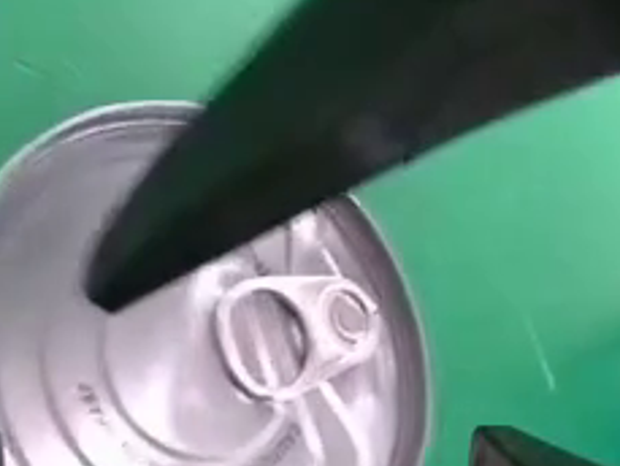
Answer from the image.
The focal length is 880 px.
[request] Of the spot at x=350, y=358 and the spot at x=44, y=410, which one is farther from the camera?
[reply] the spot at x=350, y=358
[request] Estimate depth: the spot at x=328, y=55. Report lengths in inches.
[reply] 4 inches
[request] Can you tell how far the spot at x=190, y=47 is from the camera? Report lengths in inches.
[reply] 8 inches
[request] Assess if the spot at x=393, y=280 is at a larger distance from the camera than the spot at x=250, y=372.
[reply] yes
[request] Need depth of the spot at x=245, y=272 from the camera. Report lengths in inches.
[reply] 6 inches
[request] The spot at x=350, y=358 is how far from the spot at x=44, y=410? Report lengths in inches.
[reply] 2 inches
